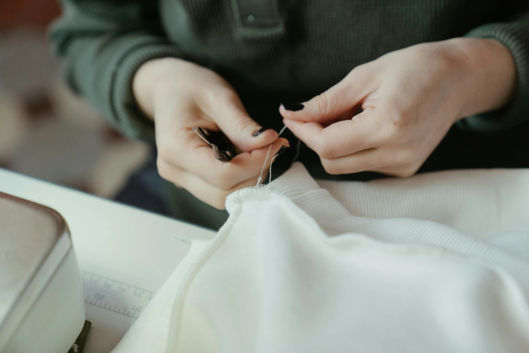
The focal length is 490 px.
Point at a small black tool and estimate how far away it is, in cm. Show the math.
Position in the image: (218, 144)
Opposite edges: (194, 126), (234, 156)
Apparent size = sqrt((234 - 194)^2 + (156 - 126)^2) = 50 px
Physical size: about 4.0 cm
Distance = focal length * physical size / apparent size = 490 * 4.0 / 50 = 39.2 cm
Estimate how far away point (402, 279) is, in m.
0.306
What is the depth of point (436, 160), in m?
0.499
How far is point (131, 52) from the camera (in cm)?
49.8
